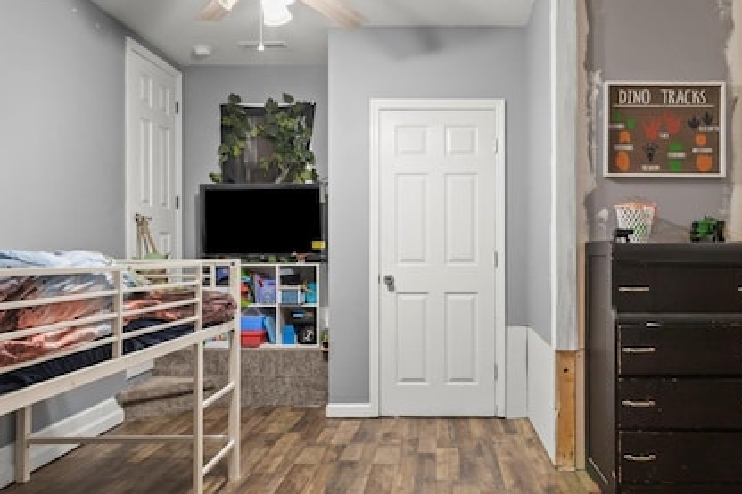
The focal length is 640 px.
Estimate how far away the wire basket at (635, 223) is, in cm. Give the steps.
Endpoints: (614, 213), (656, 213)
Real size ≈ 19.7 cm
Size in the image = 656 - 614 = 42 px
Depth = focal length · real size / size in the image = 640 · 19.7 / 42 = 300.2 cm
